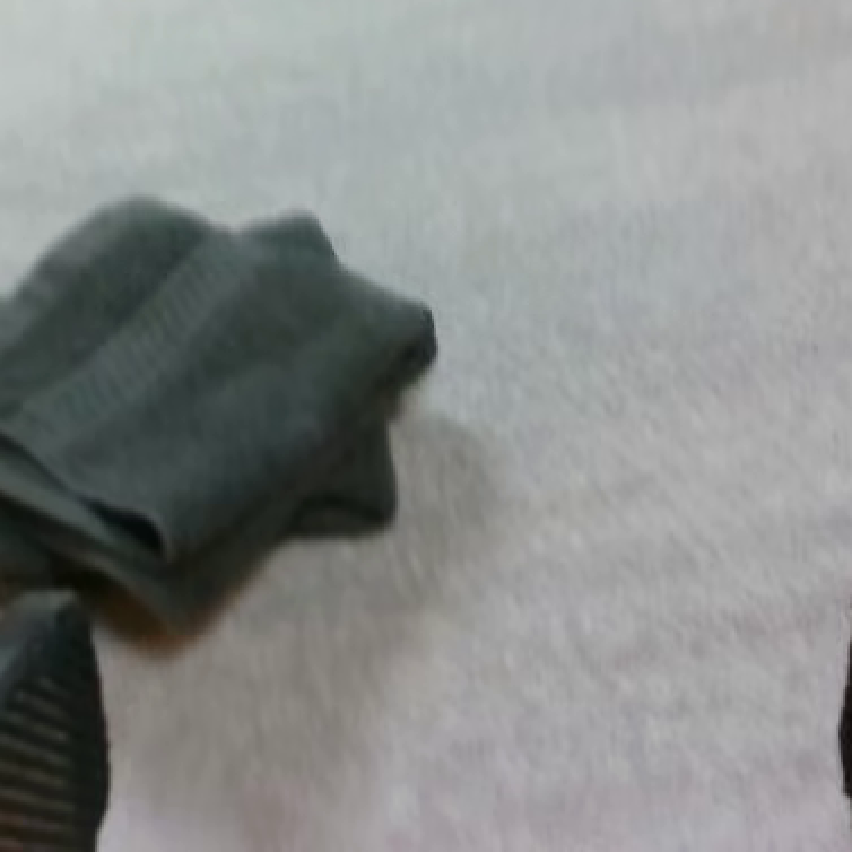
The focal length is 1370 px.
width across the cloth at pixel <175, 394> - 6.4 inches
